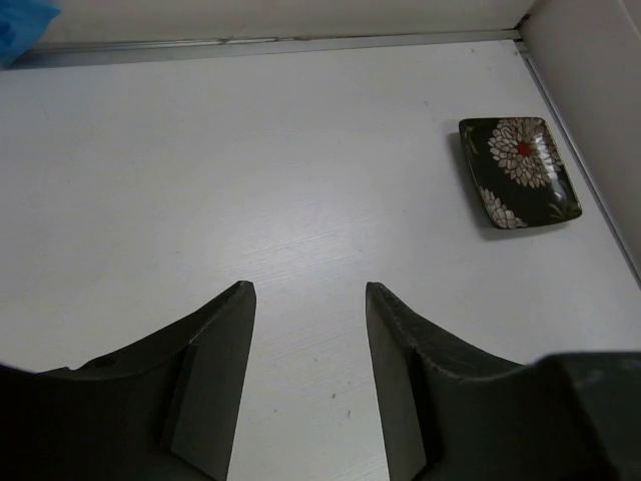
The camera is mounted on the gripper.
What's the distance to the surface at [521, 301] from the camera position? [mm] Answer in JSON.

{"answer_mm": 581}

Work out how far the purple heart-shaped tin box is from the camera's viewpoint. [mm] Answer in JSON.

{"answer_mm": null}

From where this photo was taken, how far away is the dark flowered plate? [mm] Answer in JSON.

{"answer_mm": 634}

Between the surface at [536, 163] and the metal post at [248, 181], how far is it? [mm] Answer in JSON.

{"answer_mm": null}

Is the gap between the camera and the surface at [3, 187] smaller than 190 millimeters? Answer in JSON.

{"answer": false}

